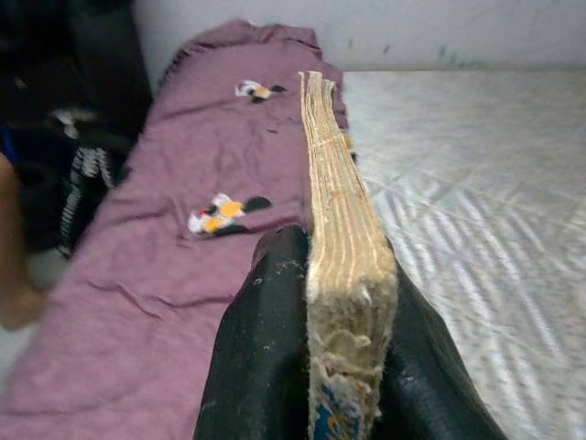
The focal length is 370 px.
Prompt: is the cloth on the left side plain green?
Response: No, it's purple with cartoon-like prints.

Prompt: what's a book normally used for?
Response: Reading.

Prompt: Are the camera and the old book near 341,248 less than 0.04 m apart?
Response: No

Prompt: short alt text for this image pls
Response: Worn book held in a black gripper above a bed-like surface

